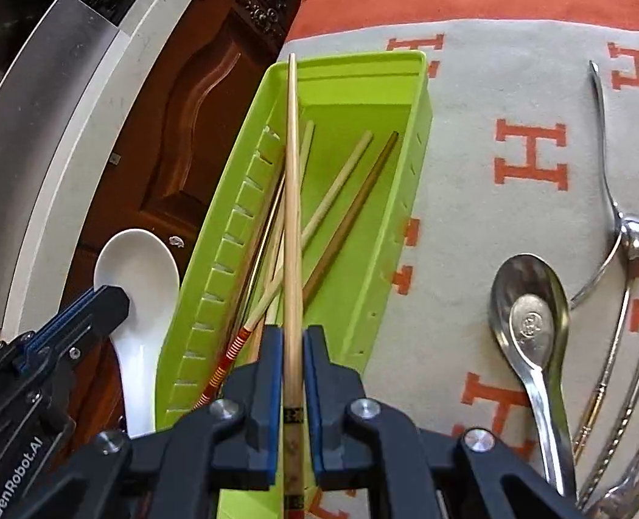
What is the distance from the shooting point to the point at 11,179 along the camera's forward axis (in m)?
0.26

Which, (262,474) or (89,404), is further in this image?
(89,404)

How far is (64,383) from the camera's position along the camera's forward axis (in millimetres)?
108

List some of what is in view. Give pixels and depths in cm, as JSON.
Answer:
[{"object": "wooden chopstick", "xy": [291, 185], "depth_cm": 15.1}, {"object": "lime green plastic tray", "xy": [403, 185], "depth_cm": 18.1}, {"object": "cloth", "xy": [503, 76], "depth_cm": 20.5}]

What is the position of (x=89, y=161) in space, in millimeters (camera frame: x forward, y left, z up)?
(279, 205, 86)

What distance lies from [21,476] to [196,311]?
0.16 metres

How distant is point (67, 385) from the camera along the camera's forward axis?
109mm

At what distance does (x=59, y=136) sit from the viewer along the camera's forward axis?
29.5 centimetres

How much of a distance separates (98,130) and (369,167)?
0.24 metres

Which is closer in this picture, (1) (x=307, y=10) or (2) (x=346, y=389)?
(2) (x=346, y=389)

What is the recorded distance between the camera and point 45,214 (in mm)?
257

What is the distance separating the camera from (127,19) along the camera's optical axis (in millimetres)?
318

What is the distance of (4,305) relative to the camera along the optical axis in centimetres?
26.5

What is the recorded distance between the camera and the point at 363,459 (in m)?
0.07

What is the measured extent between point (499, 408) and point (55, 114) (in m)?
0.44

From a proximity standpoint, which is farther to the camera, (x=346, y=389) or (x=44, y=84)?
(x=44, y=84)

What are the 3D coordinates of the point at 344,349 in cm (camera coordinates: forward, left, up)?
(16.6, -1.1, -4.1)

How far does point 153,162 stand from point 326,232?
0.24 metres
